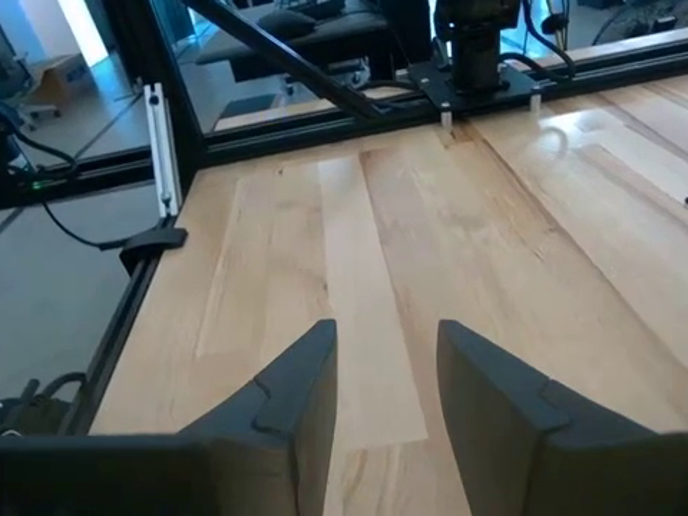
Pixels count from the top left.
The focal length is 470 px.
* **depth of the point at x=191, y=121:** 54 cm
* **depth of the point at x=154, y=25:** 48 cm
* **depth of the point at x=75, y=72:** 414 cm
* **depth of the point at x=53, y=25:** 413 cm
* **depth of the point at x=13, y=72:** 376 cm
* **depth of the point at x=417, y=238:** 37 cm
